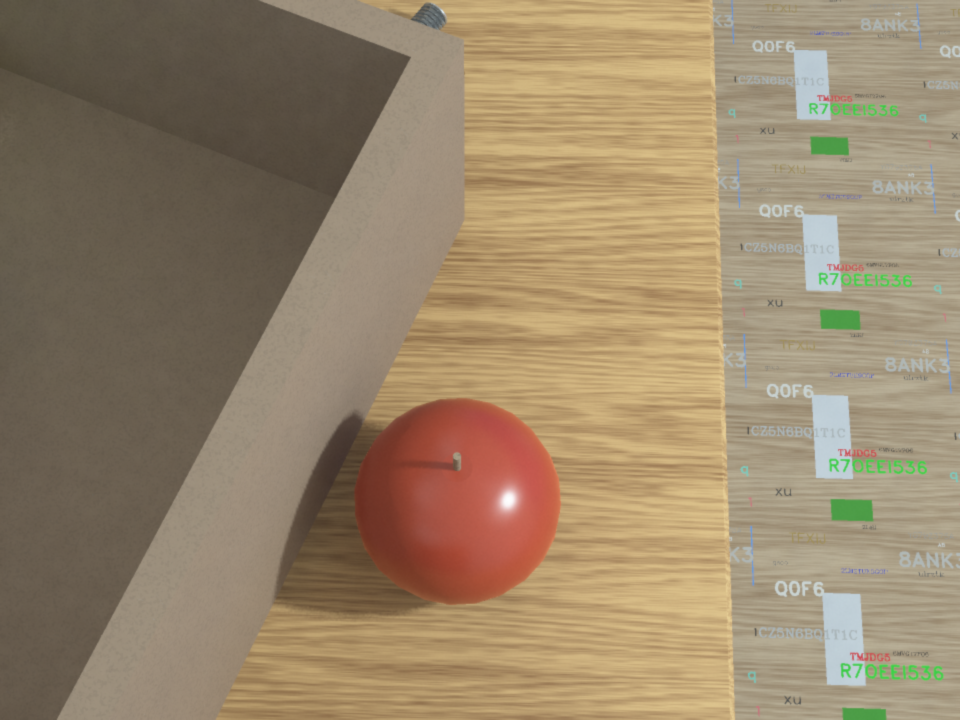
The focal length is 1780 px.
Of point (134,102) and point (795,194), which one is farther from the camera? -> Point (795,194).
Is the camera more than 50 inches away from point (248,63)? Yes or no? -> No.
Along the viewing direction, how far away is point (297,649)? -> 24.1 inches.
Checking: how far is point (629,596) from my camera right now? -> 24.4 inches.
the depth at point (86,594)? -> 24.2 inches.
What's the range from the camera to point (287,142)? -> 25.8 inches.
